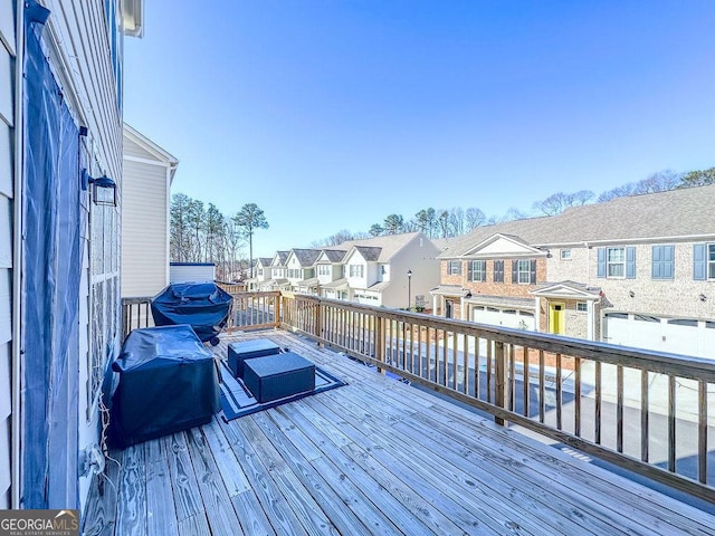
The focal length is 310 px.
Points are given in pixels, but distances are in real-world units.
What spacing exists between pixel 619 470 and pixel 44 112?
5.33 m

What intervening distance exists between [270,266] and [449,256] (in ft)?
63.7

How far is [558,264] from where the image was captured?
14445 millimetres

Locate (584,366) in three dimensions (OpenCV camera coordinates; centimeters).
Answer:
(899, 391, 1227)

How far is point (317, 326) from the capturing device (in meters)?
5.48

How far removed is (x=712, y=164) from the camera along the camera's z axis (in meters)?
17.1

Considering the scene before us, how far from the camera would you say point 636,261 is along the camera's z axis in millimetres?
12203

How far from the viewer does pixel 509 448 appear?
2426 mm

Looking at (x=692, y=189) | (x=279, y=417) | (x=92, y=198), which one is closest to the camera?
(x=92, y=198)

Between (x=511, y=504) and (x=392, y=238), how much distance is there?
22.5m

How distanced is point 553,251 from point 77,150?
1685cm

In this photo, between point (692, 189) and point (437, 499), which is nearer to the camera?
point (437, 499)

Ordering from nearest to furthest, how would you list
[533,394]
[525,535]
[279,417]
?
[525,535], [279,417], [533,394]

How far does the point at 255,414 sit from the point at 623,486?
2.87 metres

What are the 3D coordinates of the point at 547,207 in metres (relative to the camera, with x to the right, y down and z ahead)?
(17.03, -5.44, 27.75)

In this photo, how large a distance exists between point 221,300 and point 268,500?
3948 millimetres

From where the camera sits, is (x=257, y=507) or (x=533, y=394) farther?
(x=533, y=394)

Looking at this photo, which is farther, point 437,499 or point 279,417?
point 279,417

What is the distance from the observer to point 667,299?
11422mm

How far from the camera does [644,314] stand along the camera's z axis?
11.9m

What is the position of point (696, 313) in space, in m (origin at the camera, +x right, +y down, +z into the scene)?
(11.80, 1.57, 10.80)

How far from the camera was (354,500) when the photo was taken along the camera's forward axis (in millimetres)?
1880

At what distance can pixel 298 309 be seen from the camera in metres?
6.20
